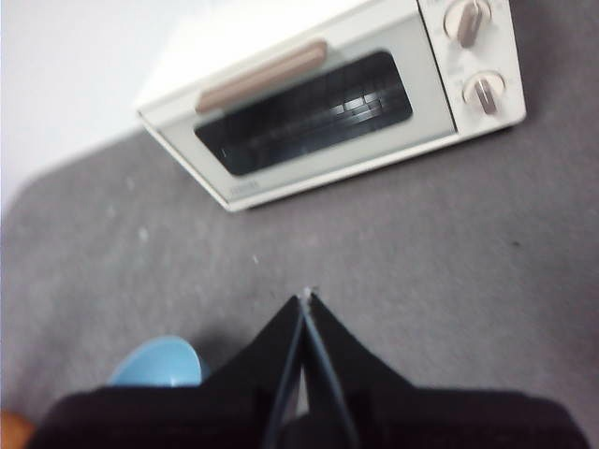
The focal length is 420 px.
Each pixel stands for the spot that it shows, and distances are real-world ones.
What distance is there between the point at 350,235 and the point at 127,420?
421 millimetres

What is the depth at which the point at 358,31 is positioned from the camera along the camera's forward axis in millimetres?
359

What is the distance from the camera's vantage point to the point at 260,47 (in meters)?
0.37

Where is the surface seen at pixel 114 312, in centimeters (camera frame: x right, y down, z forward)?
(-25.7, 12.1, 56.8)

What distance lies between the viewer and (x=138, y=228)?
2.187 feet

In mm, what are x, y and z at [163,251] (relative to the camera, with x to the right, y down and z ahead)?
(-205, 40, 603)

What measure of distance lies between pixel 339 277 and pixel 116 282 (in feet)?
1.15

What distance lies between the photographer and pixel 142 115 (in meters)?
0.44

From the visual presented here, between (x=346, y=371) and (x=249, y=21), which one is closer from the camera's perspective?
(x=346, y=371)

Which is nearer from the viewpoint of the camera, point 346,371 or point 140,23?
point 346,371

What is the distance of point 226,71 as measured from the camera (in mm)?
392

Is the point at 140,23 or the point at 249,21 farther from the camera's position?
the point at 140,23

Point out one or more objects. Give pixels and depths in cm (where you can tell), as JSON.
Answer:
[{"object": "bowl", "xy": [160, 363], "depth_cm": 43.3}, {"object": "oven", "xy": [328, 104]}]

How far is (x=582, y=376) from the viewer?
29.7cm

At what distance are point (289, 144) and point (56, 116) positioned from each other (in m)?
0.68

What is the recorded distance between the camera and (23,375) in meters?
0.57

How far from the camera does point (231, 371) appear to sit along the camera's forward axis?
0.08 metres

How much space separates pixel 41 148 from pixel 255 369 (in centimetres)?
106.9
